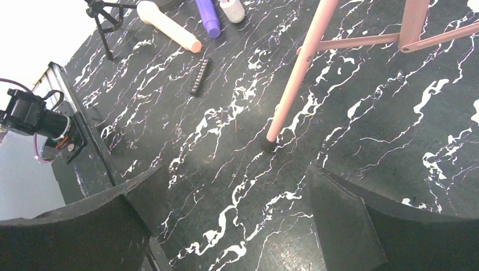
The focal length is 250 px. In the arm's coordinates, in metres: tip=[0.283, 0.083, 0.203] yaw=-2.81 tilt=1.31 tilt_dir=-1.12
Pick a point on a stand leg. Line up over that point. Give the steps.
Stand leg: pixel (318, 27)
Going straight down, the gripper lands at: (300, 207)
Gap right in the picture ≈ 0.061 m
Gap up in the picture ≈ 0.121 m
Picture right, in the arm's axes = (cos(yaw), sin(yaw)) = (cos(-2.81), sin(-2.81)) = (-0.946, -0.326)
Picture up, in the arm's axes = (-sin(yaw), cos(yaw)) = (0.326, -0.946)
Move = gap right × picture right + gap up × picture up = 0.061 × (-0.946, -0.326) + 0.121 × (0.326, -0.946) = (-0.018, -0.134) m
Goal = tip + move = (0.283, 0.083) + (-0.018, -0.134) = (0.265, -0.051) m
Distance to move = √((-0.018)² + (-0.134)²) = 0.135 m
Lined up before the move (within 0.02 m)? 0.135 ≥ 0.02, so no
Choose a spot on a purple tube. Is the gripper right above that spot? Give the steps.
Purple tube: pixel (210, 20)
Going straight down, the gripper lands at: (300, 207)
Gap right in the picture ≈ -0.125 m
Gap up in the picture ≈ 0.352 m
Picture right, in the arm's axes = (cos(yaw), sin(yaw)) = (cos(-2.81), sin(-2.81)) = (-0.946, -0.326)
Picture up, in the arm's axes = (-sin(yaw), cos(yaw)) = (0.326, -0.946)
Move = gap right × picture right + gap up × picture up = -0.125 × (-0.946, -0.326) + 0.352 × (0.326, -0.946) = (0.233, -0.292) m
Goal = tip + move = (0.283, 0.083) + (0.233, -0.292) = (0.516, -0.209) m
Distance to move = √(0.233² + (-0.292)²) = 0.374 m
Lined up (within 0.02 m)? 0.374 ≥ 0.02, so no
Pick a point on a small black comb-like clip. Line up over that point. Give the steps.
Small black comb-like clip: pixel (205, 62)
Going straight down, the gripper lands at: (300, 207)
Gap right in the picture ≈ -0.146 m
Gap up in the picture ≈ 0.273 m
Picture right, in the arm's axes = (cos(yaw), sin(yaw)) = (cos(-2.81), sin(-2.81)) = (-0.946, -0.326)
Picture up, in the arm's axes = (-sin(yaw), cos(yaw)) = (0.326, -0.946)
Move = gap right × picture right + gap up × picture up = -0.146 × (-0.946, -0.326) + 0.273 × (0.326, -0.946) = (0.227, -0.211) m
Goal = tip + move = (0.283, 0.083) + (0.227, -0.211) = (0.510, -0.128) m
Distance to move = √(0.227² + (-0.211)²) = 0.310 m
Lined up before the move (within 0.02 m)? 0.310 ≥ 0.02, so no
